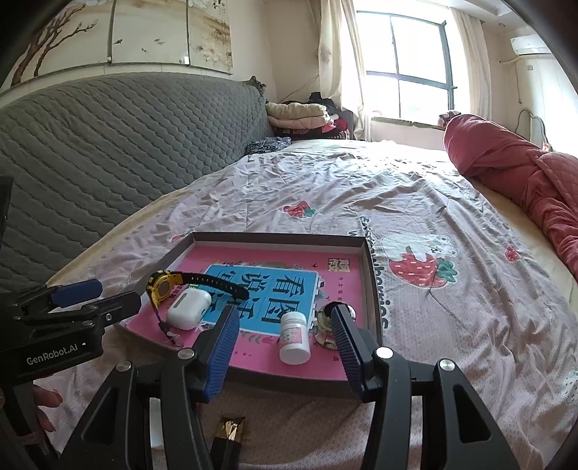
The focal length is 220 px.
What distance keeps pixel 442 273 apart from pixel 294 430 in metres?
0.285

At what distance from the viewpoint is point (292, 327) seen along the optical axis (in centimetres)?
19.2

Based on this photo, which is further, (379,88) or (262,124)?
(379,88)

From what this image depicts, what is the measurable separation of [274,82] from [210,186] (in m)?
2.389

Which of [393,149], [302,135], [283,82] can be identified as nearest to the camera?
[393,149]

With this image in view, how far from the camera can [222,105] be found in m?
1.014

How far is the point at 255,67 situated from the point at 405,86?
2.181 meters

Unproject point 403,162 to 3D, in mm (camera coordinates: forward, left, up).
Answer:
(804, -503, 391)

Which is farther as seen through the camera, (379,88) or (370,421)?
(379,88)

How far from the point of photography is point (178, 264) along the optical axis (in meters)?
0.340

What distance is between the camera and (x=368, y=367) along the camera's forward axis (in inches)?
2.76

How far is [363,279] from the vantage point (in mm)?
279

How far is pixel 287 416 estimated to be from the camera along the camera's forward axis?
14.9cm

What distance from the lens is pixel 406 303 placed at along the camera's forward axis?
0.240m

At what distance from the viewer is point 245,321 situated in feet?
0.771

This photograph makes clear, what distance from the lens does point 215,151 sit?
99.3cm

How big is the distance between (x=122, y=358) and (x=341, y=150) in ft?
4.157

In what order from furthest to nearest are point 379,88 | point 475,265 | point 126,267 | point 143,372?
point 379,88 → point 126,267 → point 475,265 → point 143,372

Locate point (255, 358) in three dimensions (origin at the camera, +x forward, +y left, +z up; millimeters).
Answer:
(195, 30, -101)

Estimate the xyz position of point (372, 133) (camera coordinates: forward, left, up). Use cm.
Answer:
(224.7, -102.7, 143.7)

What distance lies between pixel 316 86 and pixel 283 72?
1.493 feet

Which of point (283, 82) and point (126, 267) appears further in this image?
point (283, 82)

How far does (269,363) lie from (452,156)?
1.049 meters
